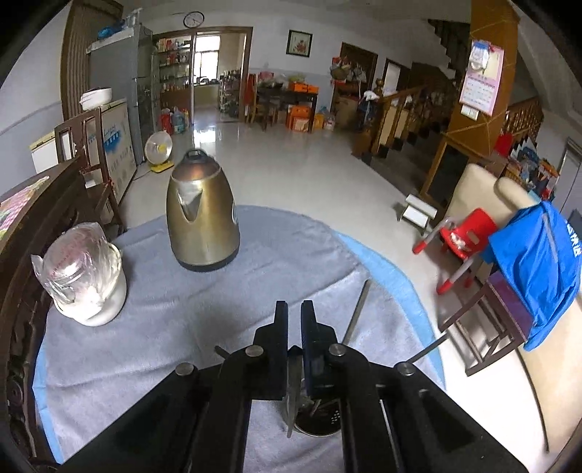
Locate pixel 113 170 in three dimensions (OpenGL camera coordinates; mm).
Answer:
(-1475, 662, -1345)

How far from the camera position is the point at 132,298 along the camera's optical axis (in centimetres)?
36.4

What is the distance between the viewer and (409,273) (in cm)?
136.3

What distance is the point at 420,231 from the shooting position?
171.2 cm

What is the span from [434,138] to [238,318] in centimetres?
329.6

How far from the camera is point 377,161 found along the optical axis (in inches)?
101.67

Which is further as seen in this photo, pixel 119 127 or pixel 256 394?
pixel 119 127

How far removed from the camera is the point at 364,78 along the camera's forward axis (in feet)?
12.129

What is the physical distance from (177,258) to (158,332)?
0.553ft

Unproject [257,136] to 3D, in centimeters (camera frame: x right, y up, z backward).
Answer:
(-50.3, 173.2, -308.1)

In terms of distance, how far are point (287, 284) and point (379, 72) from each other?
18.452 feet

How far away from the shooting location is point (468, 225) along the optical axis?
48.91 inches

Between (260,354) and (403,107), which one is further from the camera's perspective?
(403,107)

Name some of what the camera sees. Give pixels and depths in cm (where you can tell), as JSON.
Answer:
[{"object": "golden kettle", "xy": [201, 215], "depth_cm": 36.3}, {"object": "white jar", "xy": [92, 287]}]

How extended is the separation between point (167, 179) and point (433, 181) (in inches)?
103.69

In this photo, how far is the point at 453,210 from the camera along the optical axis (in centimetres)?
140.5

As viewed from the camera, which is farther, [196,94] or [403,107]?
[196,94]

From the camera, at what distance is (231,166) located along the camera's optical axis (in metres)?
2.202
